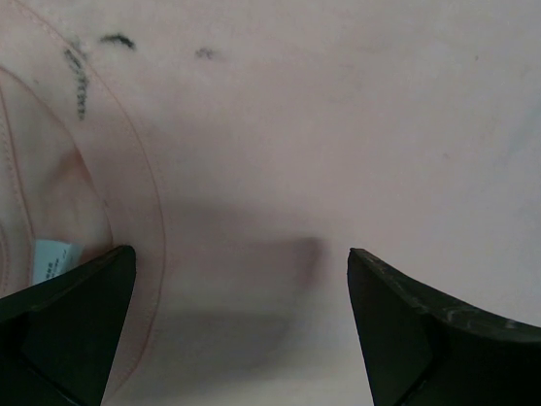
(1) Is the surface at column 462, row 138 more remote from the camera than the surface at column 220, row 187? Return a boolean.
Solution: True
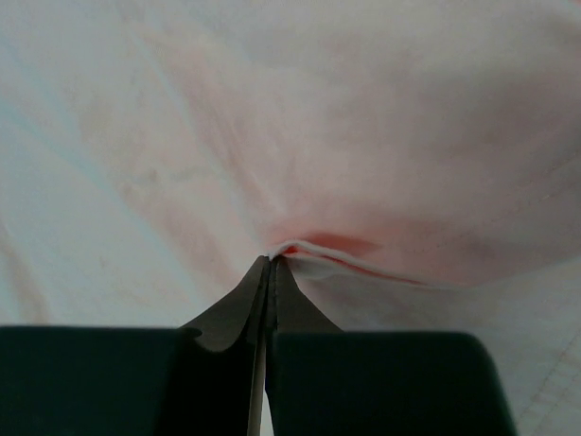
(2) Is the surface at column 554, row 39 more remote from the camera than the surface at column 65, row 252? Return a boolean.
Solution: False
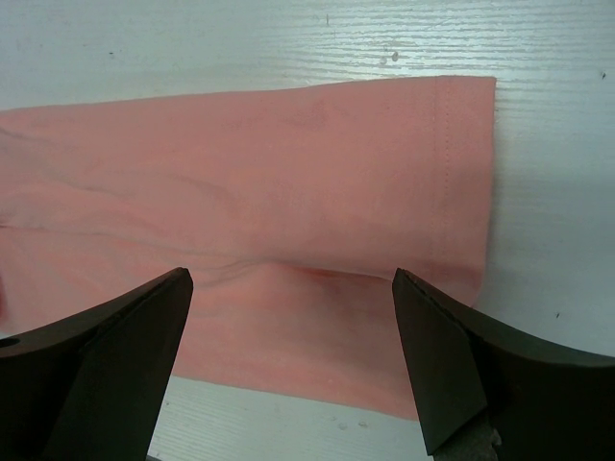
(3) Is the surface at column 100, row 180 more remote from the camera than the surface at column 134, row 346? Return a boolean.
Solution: True
